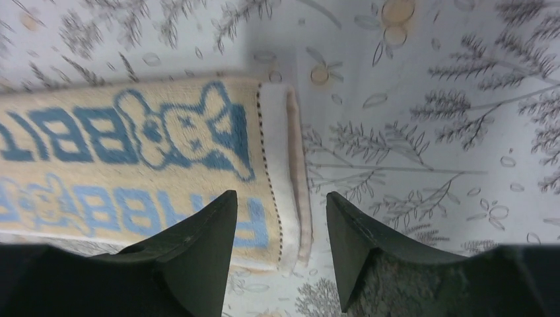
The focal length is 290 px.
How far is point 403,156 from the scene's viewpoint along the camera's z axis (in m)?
0.147

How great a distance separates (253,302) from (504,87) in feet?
0.722

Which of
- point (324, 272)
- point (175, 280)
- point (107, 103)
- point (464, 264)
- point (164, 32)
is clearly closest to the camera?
point (464, 264)

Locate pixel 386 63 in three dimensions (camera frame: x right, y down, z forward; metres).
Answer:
(0.047, -0.045, 0.129)

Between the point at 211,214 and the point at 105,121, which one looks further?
the point at 105,121

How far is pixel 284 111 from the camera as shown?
0.498ft

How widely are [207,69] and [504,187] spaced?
0.536 feet

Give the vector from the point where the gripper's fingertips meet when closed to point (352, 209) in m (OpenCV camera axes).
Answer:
(0.029, 0.001, -0.037)

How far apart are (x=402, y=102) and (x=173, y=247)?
0.381ft

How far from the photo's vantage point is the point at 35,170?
0.222 metres

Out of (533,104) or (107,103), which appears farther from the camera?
(107,103)

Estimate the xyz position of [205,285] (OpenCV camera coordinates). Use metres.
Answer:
(-0.024, 0.038, 0.088)

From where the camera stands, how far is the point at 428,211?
157 mm

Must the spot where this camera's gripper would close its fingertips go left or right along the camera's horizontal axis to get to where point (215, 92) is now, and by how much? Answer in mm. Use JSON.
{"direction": "left", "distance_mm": 36}

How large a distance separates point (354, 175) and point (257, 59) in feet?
0.264

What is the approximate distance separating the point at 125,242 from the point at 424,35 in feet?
0.852

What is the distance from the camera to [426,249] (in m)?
0.074

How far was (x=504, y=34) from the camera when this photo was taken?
114mm

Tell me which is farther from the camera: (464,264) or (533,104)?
(533,104)

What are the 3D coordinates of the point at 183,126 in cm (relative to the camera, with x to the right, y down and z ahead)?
(-5.9, -2.1, 17.2)

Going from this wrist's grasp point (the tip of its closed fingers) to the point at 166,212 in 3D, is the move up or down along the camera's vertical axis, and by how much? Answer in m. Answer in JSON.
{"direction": "down", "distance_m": 0.020}

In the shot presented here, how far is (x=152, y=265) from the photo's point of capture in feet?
0.177

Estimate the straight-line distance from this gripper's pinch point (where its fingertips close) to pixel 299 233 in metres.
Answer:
0.050

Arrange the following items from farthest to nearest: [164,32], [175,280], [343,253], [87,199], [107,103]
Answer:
[87,199] → [107,103] → [164,32] → [343,253] → [175,280]

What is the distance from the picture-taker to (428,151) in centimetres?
14.2

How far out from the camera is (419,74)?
12.8 cm

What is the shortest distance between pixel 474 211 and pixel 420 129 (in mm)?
55
